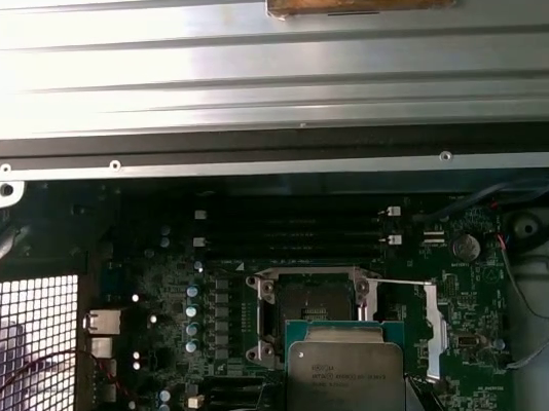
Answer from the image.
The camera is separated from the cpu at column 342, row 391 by 6.0 inches.
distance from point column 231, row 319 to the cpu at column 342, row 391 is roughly 6.7 inches
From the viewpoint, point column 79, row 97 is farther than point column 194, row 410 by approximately 2.7 inches.
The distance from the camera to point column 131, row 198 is 12.9 inches.
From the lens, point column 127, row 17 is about 14.5 inches away.
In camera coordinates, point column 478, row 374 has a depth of 11.3 inches.
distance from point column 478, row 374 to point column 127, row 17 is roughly 16.1 inches
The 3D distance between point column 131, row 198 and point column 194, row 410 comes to 6.5 inches.
